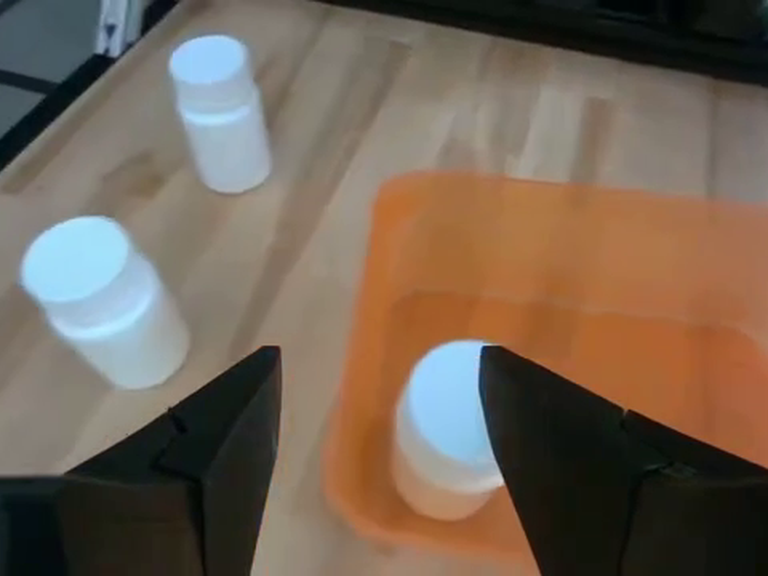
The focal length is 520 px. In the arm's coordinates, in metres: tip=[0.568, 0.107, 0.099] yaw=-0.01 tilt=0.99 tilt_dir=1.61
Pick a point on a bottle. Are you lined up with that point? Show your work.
Bottle: pixel (450, 424)
Where the gripper would land, going straight down: (390, 463)
Offset right in the image ≈ 0.016 m
Offset up in the image ≈ 0.001 m
Image right, in the arm's axes = (cos(yaw), sin(yaw)) = (cos(-0.01), sin(-0.01)) = (1.000, -0.010)
Image up, in the arm's axes = (-sin(yaw), cos(yaw)) = (0.010, 1.000)
Move = offset right × image right + offset up × image up = 0.016 × (1.000, -0.010) + 0.001 × (0.010, 1.000) = (0.016, 0.001) m
Goal = tip + move = (0.568, 0.107) + (0.016, 0.001) = (0.584, 0.108) m
Length of the move = √(0.016² + 0.001²) = 0.016 m
Lined up (within 0.02 m)? 0.016 < 0.02, so yes
